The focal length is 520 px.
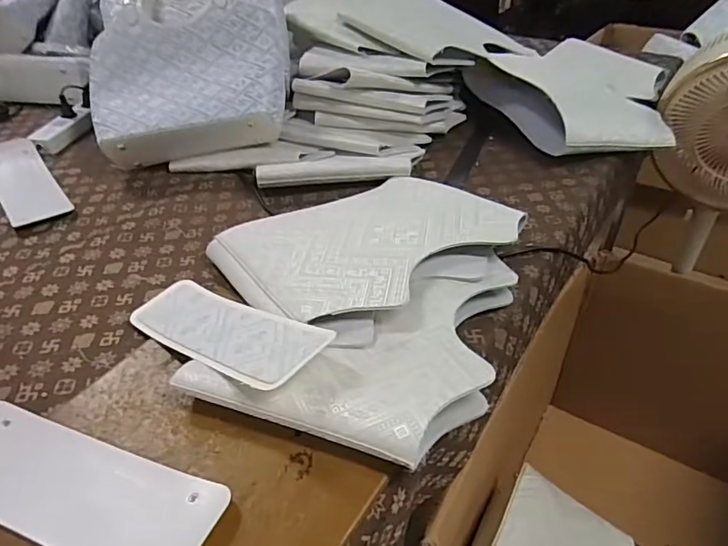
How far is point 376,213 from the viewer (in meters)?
0.66

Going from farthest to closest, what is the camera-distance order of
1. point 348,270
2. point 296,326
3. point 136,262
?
point 136,262
point 348,270
point 296,326

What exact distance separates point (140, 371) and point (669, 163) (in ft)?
3.24

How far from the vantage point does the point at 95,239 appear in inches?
28.80

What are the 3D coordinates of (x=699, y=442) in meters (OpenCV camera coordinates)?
(0.797, 0.403, 1.229)

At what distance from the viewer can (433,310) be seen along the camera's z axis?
1.752 ft

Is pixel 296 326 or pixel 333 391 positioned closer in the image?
pixel 333 391

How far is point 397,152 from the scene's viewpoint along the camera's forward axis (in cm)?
84.6

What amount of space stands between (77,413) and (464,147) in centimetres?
69.4

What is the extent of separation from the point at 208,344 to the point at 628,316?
3.903ft

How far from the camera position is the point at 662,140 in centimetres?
82.9

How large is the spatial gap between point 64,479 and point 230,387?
0.15m

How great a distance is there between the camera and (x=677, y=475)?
123.4cm

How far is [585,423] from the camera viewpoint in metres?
1.38

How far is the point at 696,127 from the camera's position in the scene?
93.0 cm

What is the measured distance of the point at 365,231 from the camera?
2.070 ft

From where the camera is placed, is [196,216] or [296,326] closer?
[296,326]

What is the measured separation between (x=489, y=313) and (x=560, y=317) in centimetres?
62.6

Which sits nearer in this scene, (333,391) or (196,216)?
(333,391)

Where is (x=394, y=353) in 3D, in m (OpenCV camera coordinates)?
(0.028, 0.077, 0.488)

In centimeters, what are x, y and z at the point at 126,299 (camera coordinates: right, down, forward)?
(-29.0, 3.3, 62.6)

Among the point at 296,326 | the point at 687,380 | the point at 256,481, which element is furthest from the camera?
the point at 687,380

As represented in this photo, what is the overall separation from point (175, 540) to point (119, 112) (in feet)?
2.34
